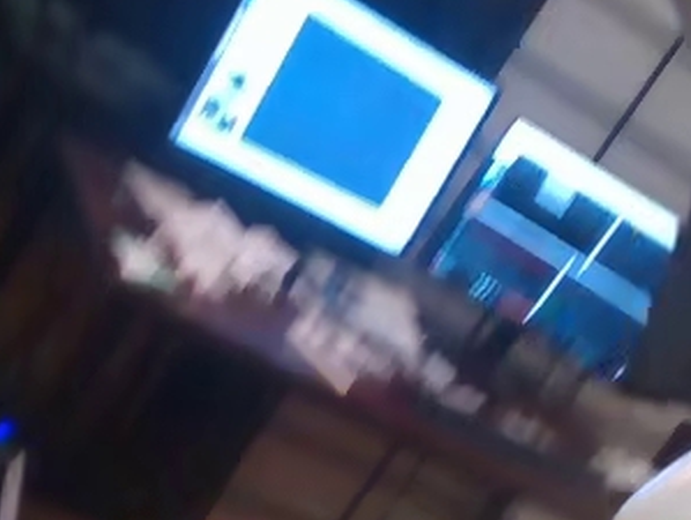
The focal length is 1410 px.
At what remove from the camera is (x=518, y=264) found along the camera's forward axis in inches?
102.40

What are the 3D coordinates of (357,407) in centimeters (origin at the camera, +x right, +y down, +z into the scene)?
(1.5, 18.7, 177.8)

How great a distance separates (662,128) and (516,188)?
54.0cm

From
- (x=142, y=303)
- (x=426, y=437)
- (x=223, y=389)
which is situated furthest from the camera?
(x=223, y=389)

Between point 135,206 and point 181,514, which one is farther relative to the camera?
point 181,514

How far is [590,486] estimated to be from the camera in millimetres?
2169

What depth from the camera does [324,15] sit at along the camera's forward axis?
6.915 feet

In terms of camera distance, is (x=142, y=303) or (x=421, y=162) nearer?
(x=142, y=303)

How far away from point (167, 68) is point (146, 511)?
84.1cm

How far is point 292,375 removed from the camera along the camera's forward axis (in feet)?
5.639

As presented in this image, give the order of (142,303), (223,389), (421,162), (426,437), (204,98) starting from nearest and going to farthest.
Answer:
(142,303) → (426,437) → (204,98) → (421,162) → (223,389)

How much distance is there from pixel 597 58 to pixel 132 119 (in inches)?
37.07

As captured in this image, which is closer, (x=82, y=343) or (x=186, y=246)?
(x=186, y=246)

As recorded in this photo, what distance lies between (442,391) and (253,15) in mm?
621

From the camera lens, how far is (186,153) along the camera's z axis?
6.983 ft

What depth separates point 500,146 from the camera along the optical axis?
2.522 m

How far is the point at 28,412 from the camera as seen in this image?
2517 mm

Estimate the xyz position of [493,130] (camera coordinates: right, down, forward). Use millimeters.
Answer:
(260, -227, 2516)

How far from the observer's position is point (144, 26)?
2.574 metres

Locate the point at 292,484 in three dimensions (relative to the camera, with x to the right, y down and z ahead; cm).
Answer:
(-10.4, 44.0, 274.6)

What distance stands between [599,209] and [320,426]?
0.665m

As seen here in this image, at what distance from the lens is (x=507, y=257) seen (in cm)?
258.7

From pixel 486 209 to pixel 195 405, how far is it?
651mm
